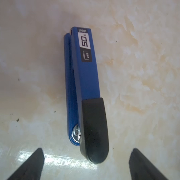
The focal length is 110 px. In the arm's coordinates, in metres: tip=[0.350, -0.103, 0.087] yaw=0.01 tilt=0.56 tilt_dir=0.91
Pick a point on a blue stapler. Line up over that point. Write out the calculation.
Blue stapler: pixel (82, 87)
Going straight down, the gripper lands at: (66, 126)
Error right in the picture: about 0.009 m
Error up in the picture: about 0.053 m
Picture right, in the arm's axes = (cos(yaw), sin(yaw)) = (cos(0.01), sin(0.01)) = (1.000, 0.010)
Picture up, in the arm's axes = (-sin(yaw), cos(yaw)) = (-0.010, 1.000)
Move = error right * picture right + error up * picture up = 0.009 * (1.000, 0.010) + 0.053 * (-0.010, 1.000) = (0.008, 0.053) m
Goal = tip + move = (0.350, -0.103) + (0.008, 0.053) = (0.358, -0.050) m
Distance to move = sqrt(0.008^2 + 0.053^2) = 0.054 m
Lined up before moving (within 0.02 m)? 0.054 >= 0.02, so no
